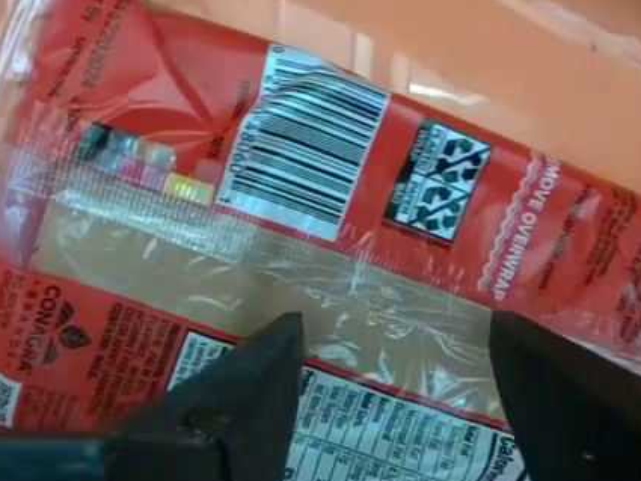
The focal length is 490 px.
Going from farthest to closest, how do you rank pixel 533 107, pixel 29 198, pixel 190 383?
pixel 533 107 → pixel 29 198 → pixel 190 383

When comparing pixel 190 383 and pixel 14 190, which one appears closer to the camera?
pixel 190 383

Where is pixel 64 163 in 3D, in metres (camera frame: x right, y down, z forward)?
(-0.052, -0.015, 0.101)

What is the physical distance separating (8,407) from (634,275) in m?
0.141

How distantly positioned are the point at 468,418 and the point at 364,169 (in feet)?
0.200

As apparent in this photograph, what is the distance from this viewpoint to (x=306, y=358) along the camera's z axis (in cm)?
10.7

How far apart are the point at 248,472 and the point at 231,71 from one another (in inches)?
3.03

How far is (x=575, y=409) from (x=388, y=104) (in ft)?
0.227

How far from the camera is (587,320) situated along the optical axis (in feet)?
0.362

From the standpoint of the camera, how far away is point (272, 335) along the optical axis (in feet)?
0.294

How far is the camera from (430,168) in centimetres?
10.6

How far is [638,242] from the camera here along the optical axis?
0.110 metres

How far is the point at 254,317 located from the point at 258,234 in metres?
0.018

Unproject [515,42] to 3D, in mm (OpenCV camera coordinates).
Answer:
(54, -55, 132)

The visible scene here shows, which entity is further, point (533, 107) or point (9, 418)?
point (533, 107)

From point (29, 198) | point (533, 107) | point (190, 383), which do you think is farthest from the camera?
point (533, 107)

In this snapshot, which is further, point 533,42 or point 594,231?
point 533,42

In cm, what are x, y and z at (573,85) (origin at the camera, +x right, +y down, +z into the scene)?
(7.1, -4.3, 13.2)

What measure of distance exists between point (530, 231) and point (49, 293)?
105mm

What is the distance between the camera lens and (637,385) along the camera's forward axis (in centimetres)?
6.6

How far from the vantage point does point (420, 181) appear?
4.19 inches

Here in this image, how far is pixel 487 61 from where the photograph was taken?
0.131 meters

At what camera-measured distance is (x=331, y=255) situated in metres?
0.107
